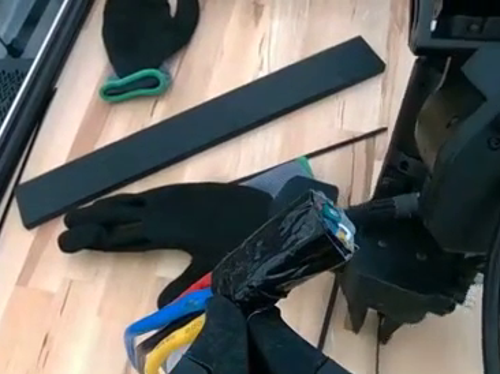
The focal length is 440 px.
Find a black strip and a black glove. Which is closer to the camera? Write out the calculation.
Black strip: pixel (346, 63), depth ~ 45.8 cm
Black glove: pixel (197, 217), depth ~ 39.9 cm
Compare the depths: 39.9 < 45.8
Answer: black glove
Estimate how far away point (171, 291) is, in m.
0.385
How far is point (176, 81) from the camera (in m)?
0.491
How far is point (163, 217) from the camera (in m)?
0.400
